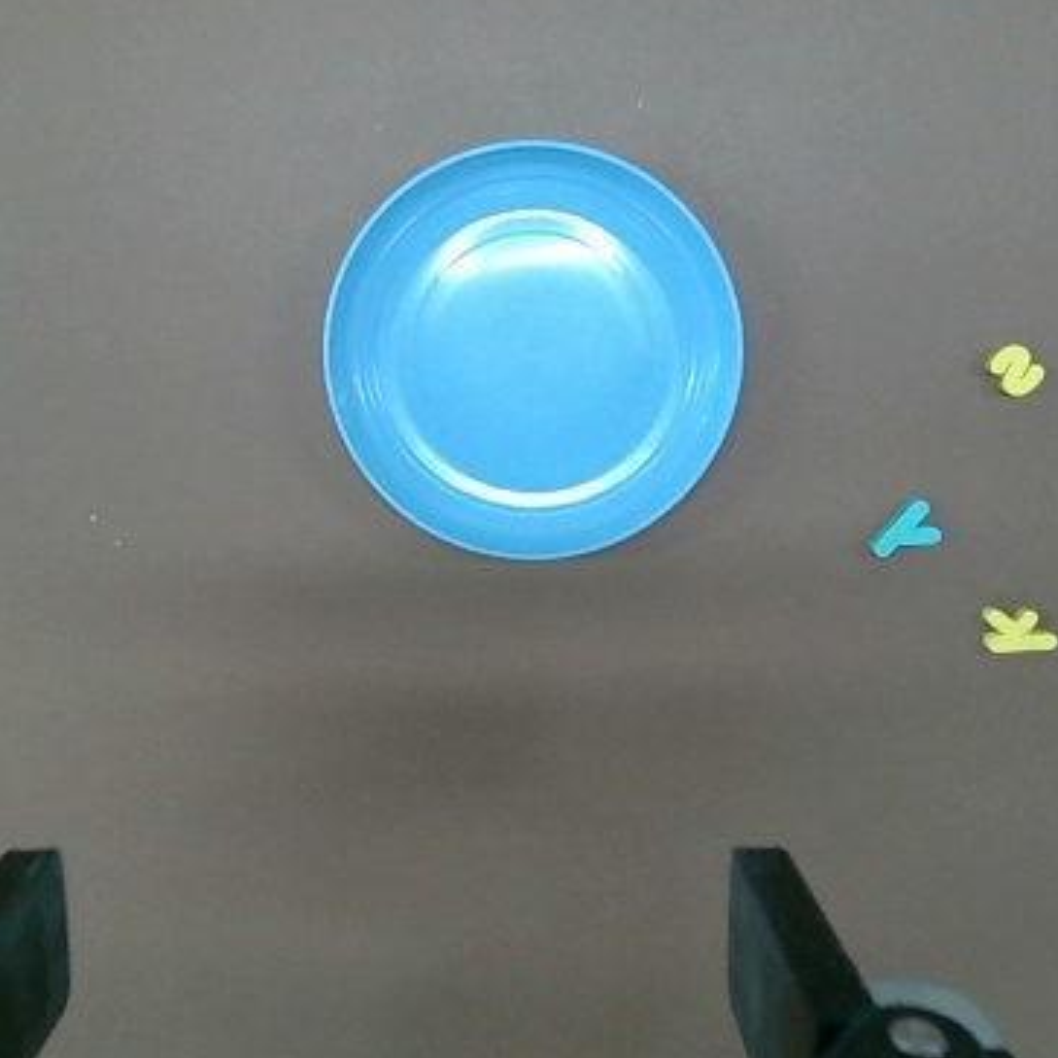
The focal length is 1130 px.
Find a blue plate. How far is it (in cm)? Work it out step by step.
Location: (531, 354)
Endpoints: (324, 349), (741, 349)
Apparent size = 741 - 324 = 417 px
Physical size: about 19.7 cm
Distance = focal length * physical size / apparent size = 1130 * 19.7 / 417 = 53.4 cm
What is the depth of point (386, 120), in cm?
55.0
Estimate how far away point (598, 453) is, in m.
0.552
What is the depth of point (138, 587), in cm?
58.4
